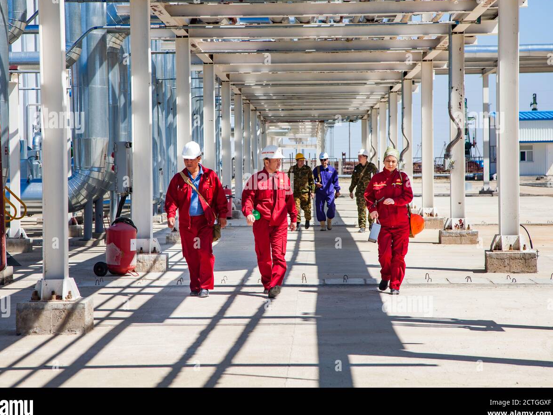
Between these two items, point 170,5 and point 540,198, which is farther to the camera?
point 540,198

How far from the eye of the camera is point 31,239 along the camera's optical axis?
13624mm

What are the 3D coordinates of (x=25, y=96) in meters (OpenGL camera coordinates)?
(-11.52, 5.08, -31.07)

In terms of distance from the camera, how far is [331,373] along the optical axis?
5.22 metres

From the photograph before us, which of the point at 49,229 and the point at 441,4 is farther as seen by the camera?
the point at 441,4

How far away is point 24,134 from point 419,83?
1838 cm

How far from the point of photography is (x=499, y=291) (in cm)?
869

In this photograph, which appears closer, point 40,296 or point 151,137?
point 40,296

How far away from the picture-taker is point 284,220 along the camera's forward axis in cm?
877

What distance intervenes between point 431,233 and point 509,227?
233 inches

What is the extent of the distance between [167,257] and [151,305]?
264 centimetres

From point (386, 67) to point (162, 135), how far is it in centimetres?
906

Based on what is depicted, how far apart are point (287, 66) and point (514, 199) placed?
8.84 metres

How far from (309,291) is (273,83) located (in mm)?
13014

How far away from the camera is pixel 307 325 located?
6932 millimetres

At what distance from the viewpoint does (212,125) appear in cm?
1700

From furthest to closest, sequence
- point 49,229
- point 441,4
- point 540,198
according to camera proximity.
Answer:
point 540,198
point 441,4
point 49,229

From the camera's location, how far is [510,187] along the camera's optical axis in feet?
33.4

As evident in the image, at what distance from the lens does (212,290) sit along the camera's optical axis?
29.4ft

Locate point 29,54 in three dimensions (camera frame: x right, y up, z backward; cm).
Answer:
(-606, 375, -1661)

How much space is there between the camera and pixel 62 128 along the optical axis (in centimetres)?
671

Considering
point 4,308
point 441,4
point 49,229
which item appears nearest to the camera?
point 49,229

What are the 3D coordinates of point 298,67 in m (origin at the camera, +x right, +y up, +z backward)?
(0.58, 3.64, -17.68)
